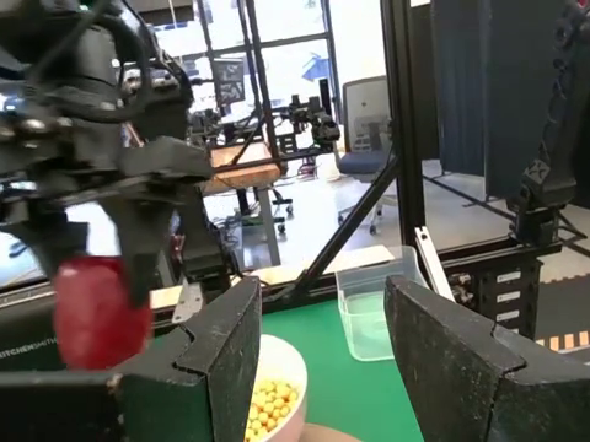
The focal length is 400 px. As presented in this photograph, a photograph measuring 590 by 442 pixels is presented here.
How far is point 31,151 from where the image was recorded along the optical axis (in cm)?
22.0

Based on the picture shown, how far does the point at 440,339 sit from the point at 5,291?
26.83 inches

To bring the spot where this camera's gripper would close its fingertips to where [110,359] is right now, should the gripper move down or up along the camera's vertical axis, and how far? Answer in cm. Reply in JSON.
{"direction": "down", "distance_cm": 7.0}

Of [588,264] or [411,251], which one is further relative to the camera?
[588,264]

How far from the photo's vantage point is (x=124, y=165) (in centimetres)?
24.2

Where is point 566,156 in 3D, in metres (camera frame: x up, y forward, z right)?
(0.105, 0.652, 0.441)

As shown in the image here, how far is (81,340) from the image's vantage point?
0.248m

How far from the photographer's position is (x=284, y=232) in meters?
3.444

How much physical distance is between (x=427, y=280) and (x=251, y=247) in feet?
7.686

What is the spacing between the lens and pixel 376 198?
2.252 ft

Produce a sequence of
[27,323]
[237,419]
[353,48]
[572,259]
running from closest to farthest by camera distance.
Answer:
[237,419] → [27,323] → [572,259] → [353,48]

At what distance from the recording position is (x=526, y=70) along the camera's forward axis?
9.730ft

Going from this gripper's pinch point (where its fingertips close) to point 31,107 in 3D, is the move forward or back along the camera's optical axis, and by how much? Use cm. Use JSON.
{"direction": "forward", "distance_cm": 11.3}

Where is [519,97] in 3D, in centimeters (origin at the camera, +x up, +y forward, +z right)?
(94.4, 306.6, 171.6)

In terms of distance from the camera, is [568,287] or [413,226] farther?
[568,287]

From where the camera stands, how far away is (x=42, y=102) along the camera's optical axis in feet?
0.755

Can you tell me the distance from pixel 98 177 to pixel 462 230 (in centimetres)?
306.6

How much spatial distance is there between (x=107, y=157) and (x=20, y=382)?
0.822 ft

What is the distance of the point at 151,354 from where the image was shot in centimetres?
6.3

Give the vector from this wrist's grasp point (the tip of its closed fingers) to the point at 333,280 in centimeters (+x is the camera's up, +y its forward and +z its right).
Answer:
(-9.0, 62.6, 6.3)

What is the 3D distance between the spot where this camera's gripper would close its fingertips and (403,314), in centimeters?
2.4

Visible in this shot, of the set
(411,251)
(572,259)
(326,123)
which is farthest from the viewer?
(572,259)

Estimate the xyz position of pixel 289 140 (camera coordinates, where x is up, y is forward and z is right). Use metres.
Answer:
(0.555, 2.760, -0.039)

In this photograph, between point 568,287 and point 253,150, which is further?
point 253,150

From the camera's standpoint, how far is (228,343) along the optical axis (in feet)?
0.227

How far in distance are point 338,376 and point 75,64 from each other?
45.9 cm

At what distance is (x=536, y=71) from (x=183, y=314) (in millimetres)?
3223
